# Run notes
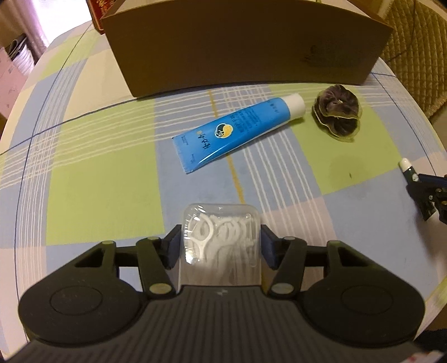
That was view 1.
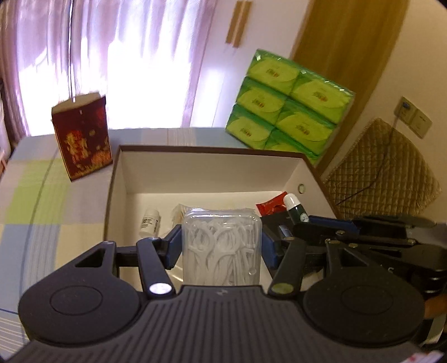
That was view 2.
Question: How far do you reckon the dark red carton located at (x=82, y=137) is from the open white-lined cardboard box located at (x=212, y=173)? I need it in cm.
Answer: 24.6 centimeters

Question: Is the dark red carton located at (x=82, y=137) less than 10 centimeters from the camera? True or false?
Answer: false

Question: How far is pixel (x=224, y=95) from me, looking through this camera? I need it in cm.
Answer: 92.5 centimeters

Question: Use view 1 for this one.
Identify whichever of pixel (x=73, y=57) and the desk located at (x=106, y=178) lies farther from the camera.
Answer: pixel (x=73, y=57)

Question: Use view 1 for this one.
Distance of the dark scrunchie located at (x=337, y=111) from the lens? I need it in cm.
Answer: 18.3 centimeters

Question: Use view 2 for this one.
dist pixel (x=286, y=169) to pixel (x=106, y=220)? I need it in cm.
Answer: 34.3 centimeters

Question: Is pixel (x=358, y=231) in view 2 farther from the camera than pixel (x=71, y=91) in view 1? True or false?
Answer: false

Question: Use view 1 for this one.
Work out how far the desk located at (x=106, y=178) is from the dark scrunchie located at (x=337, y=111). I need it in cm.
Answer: 24.8 centimeters

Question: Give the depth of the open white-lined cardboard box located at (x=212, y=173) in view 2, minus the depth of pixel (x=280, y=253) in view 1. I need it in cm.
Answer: 27.7 centimeters

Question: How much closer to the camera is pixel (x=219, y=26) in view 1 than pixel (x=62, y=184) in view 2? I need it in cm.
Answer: 17.4 centimeters

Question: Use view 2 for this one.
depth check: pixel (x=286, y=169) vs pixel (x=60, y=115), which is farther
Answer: pixel (x=286, y=169)

